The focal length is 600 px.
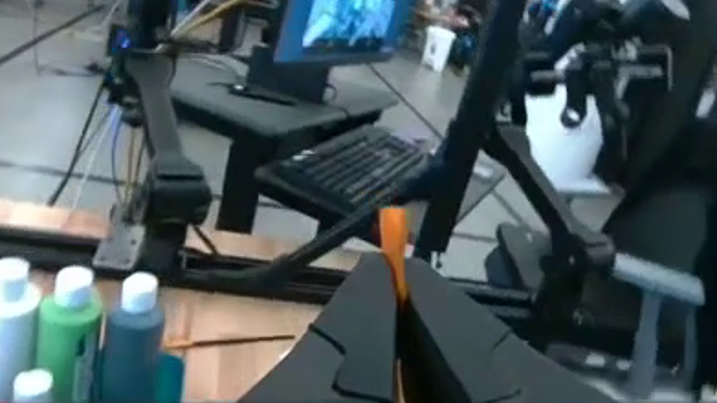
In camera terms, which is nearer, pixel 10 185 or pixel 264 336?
pixel 264 336

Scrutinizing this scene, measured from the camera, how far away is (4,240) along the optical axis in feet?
2.118

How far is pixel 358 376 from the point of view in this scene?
0.212ft

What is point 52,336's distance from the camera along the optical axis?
17.05 inches

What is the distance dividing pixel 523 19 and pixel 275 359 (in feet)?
1.559

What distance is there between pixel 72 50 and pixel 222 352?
11.546ft

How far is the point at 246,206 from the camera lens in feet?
2.626

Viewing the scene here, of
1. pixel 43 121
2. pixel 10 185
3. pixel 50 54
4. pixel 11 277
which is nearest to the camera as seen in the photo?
pixel 11 277

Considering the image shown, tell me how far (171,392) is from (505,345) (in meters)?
0.509

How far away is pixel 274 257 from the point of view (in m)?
0.735

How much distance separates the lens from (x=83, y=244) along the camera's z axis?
2.185ft

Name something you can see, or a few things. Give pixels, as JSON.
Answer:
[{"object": "orange-handled brush", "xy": [393, 228]}]

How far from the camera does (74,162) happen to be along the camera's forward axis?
2446 mm

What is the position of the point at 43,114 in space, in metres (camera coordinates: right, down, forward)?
(-1.499, -0.413, 2.737)

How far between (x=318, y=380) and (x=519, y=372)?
0.87 inches

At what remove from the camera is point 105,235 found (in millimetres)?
690

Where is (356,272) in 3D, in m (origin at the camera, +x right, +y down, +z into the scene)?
(0.000, 0.012, 0.099)
